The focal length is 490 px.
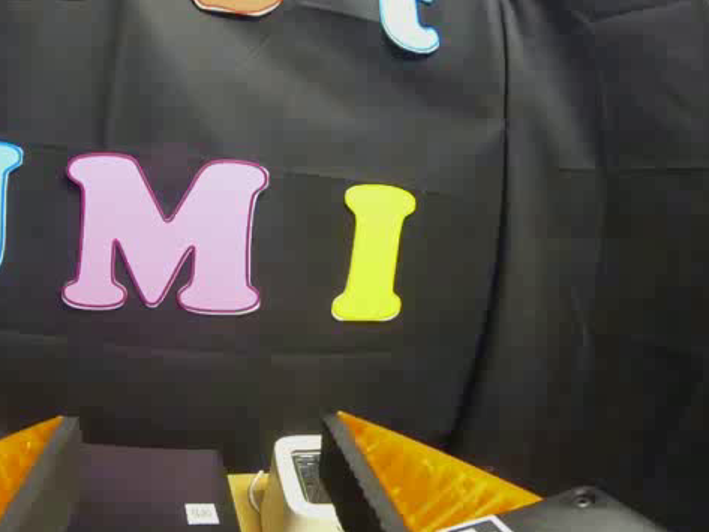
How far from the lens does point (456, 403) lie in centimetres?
113.1

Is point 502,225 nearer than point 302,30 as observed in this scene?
No

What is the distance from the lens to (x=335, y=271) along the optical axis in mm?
957

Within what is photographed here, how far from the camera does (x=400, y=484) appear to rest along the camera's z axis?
0.11 metres

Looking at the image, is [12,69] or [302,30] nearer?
[12,69]

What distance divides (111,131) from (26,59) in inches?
9.62

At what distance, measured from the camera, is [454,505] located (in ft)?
0.32

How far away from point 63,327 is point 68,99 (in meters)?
0.48

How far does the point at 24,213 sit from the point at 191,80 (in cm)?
42.2

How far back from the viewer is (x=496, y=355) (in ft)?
3.67

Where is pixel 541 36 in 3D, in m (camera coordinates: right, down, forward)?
(0.521, -0.617, 1.050)

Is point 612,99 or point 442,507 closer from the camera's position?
point 442,507

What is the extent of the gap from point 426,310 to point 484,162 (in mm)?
410

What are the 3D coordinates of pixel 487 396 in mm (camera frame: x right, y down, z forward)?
(337, 354, 1120)

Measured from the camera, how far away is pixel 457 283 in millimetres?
1093

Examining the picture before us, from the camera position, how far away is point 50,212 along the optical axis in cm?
72.6

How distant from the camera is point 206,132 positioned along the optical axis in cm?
83.6
